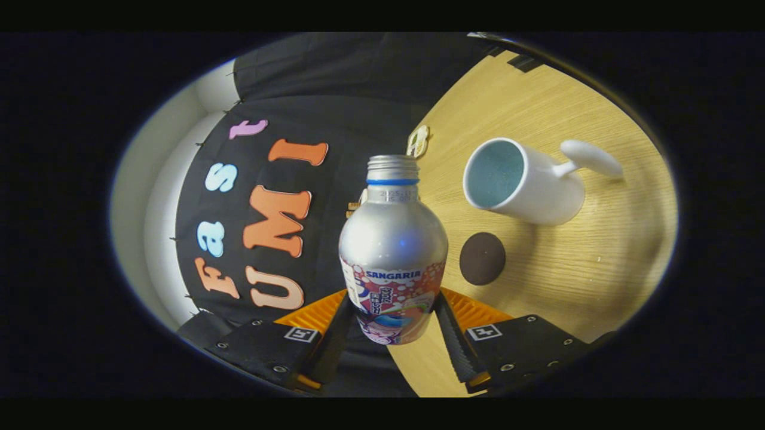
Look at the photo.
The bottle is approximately 57 mm in width.
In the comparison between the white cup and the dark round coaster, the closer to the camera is the white cup.
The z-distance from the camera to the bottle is 90 mm.
